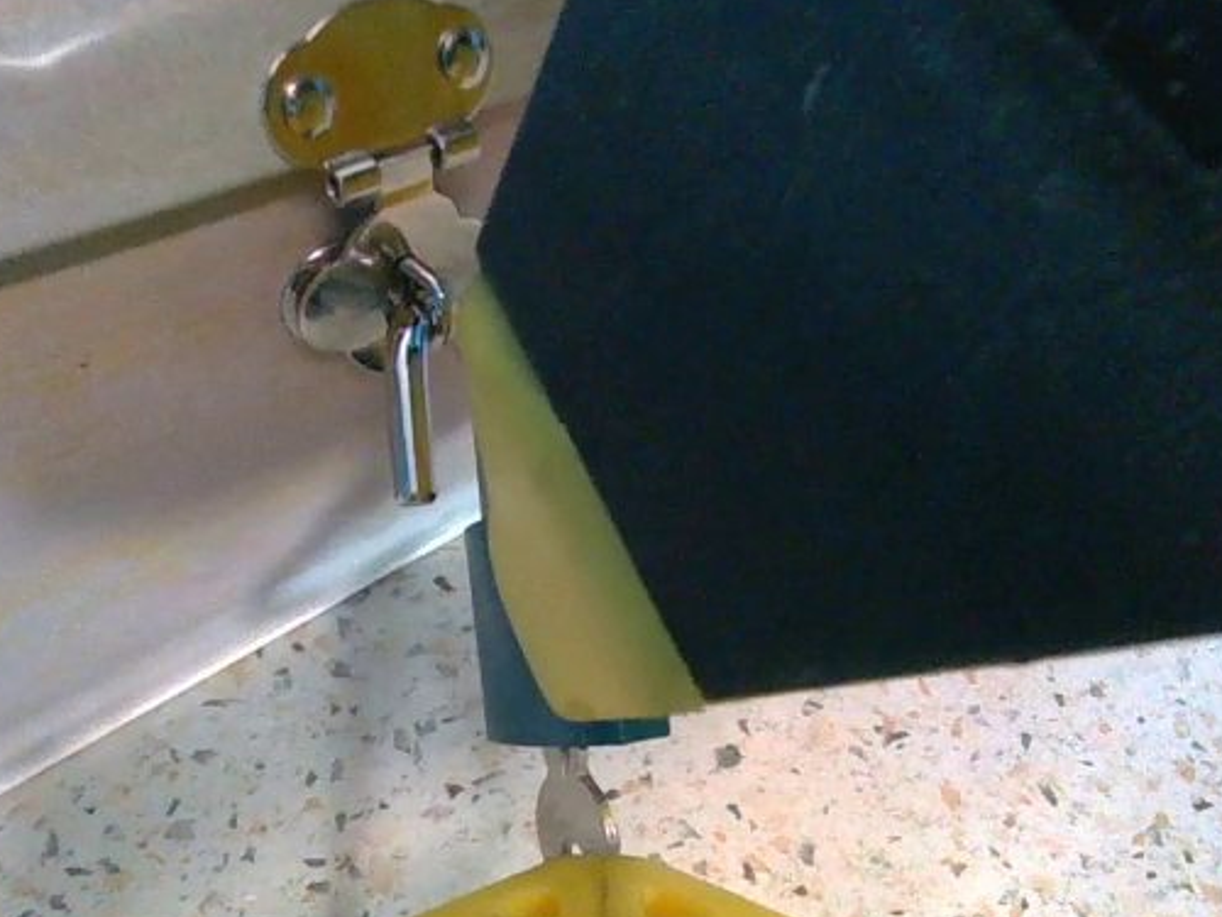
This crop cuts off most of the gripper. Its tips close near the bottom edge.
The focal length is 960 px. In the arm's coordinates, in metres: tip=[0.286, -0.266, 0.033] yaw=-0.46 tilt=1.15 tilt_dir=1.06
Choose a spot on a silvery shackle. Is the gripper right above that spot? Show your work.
Silvery shackle: at (411, 419)
Where the gripper would land: (601, 908)
Offset right in the picture ≈ -0.021 m
Offset up in the picture ≈ 0.039 m
Picture right, in the arm's axes = (cos(yaw), sin(yaw)) = (cos(-0.46), sin(-0.46)) = (0.896, -0.444)
Picture up, in the arm's axes = (-sin(yaw), cos(yaw)) = (0.444, 0.896)
Move = offset right · picture right + offset up · picture up = -0.021 · (0.896, -0.444) + 0.039 · (0.444, 0.896) = (-0.002, 0.044) m
Goal = tip + move = (0.286, -0.266) + (-0.002, 0.044) = (0.284, -0.222) m
Distance to move = √((-0.002)² + 0.044²) = 0.044 m
Lined up (within 0.02 m)? 0.044 ≥ 0.02, so no
